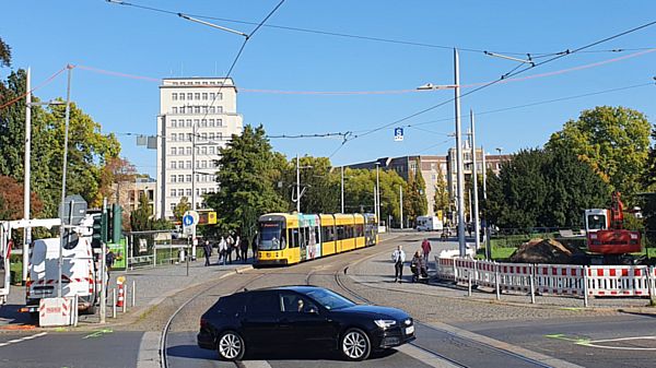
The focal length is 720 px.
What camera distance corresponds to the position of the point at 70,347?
15.6 meters

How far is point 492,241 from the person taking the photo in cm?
5272

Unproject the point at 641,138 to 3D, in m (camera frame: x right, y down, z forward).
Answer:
(31.45, -4.61, 72.50)

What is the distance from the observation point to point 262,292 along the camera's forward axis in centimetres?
1373

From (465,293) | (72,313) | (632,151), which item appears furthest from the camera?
(632,151)

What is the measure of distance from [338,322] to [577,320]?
8.23 m

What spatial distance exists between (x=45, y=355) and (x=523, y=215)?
5200 cm

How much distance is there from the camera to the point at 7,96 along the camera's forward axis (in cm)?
3953

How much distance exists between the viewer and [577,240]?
50250 millimetres

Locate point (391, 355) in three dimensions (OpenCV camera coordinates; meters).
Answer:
(1.16, 3.10, 13.05)

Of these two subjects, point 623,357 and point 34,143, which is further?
point 34,143

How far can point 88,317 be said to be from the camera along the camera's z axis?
22.0m

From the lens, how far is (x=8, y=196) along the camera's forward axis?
45.8 m

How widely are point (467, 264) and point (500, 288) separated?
2.36m

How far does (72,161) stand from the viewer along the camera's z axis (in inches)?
2687

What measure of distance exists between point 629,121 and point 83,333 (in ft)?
220

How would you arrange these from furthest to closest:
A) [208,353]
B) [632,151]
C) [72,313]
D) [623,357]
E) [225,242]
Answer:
[632,151], [225,242], [72,313], [208,353], [623,357]

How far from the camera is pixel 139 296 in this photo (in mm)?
28500

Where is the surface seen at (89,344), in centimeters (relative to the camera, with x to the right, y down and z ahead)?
(-531, 357, 1605)

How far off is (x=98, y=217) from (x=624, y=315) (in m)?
14.7

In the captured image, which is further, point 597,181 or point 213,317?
point 597,181

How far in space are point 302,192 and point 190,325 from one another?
56019 mm

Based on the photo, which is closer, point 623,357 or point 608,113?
point 623,357
